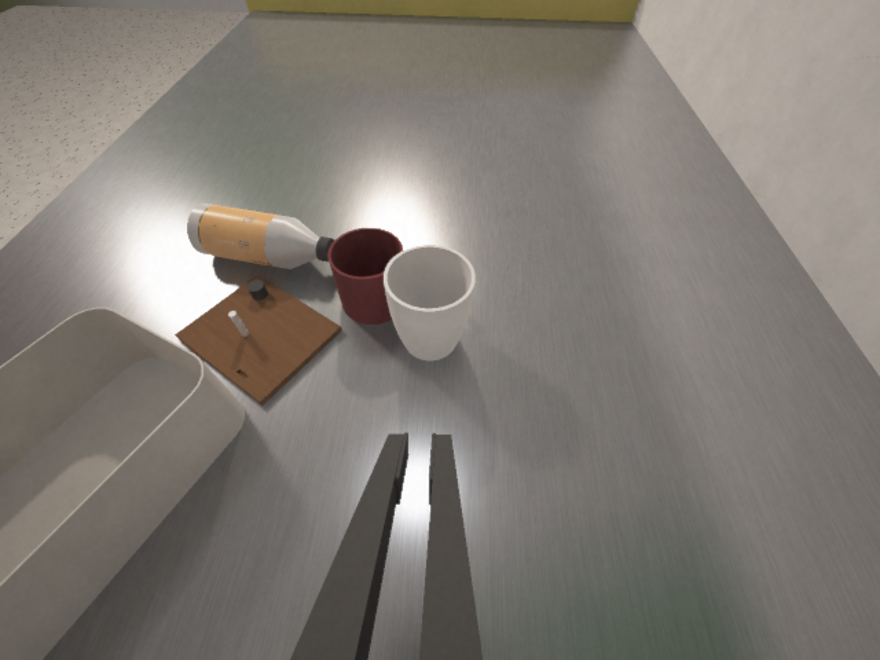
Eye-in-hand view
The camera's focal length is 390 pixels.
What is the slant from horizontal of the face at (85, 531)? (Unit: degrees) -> approx. 90 degrees
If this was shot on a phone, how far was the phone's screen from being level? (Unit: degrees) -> approx. 36 degrees
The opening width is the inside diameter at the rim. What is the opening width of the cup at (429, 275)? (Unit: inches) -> approx. 3.2 in
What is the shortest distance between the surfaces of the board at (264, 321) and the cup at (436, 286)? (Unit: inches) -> approx. 2.7 in
